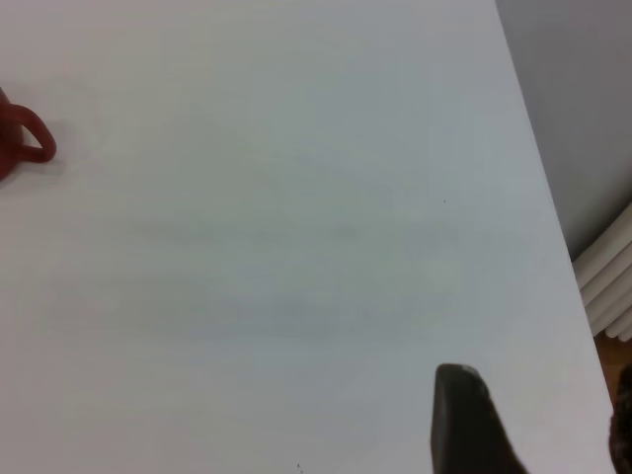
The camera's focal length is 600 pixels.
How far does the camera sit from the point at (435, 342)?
49.2 cm
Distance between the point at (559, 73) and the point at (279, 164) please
51.9 cm
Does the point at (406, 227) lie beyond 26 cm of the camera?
yes
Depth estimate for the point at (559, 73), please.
87.4 cm
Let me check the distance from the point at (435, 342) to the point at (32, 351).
31.5 cm
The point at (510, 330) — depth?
50.3 cm
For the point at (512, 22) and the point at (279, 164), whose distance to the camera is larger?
the point at (512, 22)
